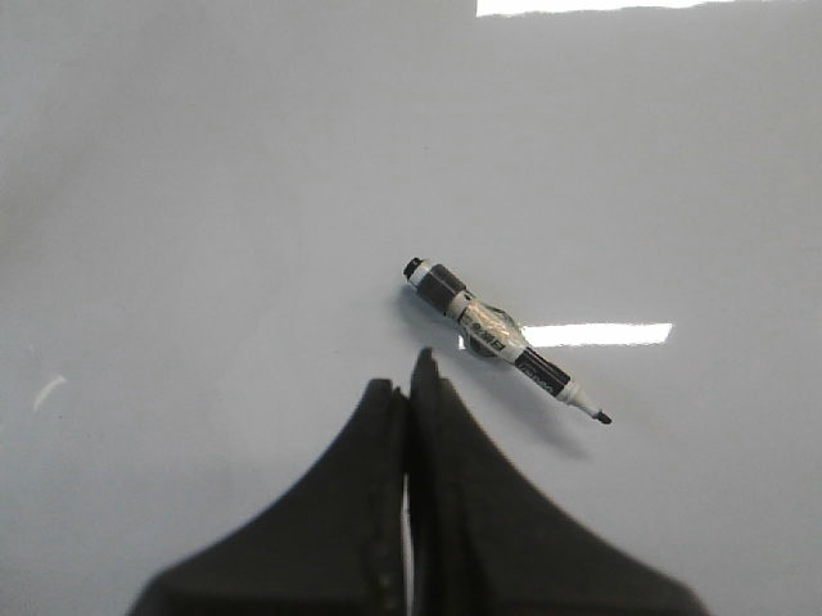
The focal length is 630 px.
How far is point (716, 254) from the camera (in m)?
0.375
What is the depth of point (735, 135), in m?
0.389
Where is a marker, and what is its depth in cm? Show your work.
Position in the image: (492, 333)
Endpoints: (406, 268), (611, 421)
Span in the image = sqrt((611 - 406)**2 + (421 - 268)**2) = 256 px
Actual span ~ 13.7 cm
Depth = focal length * actual span / span in the image = 630 * 13.7 / 256 = 33.7 cm
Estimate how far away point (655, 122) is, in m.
0.392
